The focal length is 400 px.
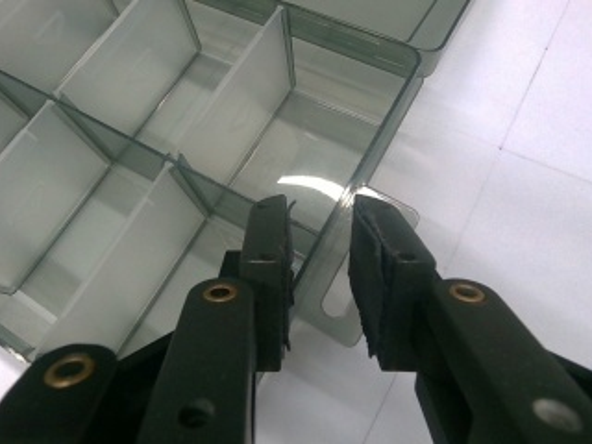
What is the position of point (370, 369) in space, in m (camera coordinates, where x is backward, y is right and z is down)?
(-0.128, 0.024, 0.047)

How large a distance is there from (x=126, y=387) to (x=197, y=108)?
131 mm

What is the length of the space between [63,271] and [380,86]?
0.143m

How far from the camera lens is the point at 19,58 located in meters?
0.155

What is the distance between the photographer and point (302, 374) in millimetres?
129

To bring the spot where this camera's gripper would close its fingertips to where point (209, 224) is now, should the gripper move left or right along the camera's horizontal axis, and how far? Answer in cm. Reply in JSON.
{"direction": "left", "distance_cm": 3.8}

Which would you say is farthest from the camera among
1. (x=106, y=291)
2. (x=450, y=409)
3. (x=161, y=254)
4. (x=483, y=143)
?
(x=483, y=143)

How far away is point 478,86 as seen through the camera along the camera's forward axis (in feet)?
0.530

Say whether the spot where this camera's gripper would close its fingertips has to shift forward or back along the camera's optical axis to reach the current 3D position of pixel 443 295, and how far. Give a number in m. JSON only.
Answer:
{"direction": "back", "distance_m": 0.044}

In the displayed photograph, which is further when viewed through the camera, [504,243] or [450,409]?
[504,243]

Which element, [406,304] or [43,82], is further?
[43,82]

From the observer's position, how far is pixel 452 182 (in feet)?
0.487

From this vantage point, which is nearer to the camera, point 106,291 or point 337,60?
point 106,291

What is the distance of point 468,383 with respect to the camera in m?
0.054

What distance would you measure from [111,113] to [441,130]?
0.412ft

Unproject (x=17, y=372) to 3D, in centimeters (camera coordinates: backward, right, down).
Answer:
(-13.7, -9.7, 5.3)

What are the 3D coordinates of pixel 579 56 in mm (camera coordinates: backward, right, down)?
(-163, 114, -67)

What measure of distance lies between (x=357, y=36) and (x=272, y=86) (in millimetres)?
40

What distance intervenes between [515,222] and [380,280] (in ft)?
0.290

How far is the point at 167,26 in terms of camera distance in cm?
15.4

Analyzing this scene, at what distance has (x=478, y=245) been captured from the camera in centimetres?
14.0

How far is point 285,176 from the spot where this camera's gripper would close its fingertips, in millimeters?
48

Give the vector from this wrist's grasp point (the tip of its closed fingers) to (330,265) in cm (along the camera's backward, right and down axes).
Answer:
(-2.7, 0.5, 0.9)

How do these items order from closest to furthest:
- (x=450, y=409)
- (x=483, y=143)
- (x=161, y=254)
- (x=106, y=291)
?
1. (x=450, y=409)
2. (x=106, y=291)
3. (x=161, y=254)
4. (x=483, y=143)

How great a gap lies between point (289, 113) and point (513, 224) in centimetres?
9.3

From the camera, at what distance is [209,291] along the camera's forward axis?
7.0 centimetres

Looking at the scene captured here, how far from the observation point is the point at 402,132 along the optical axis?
15.7cm
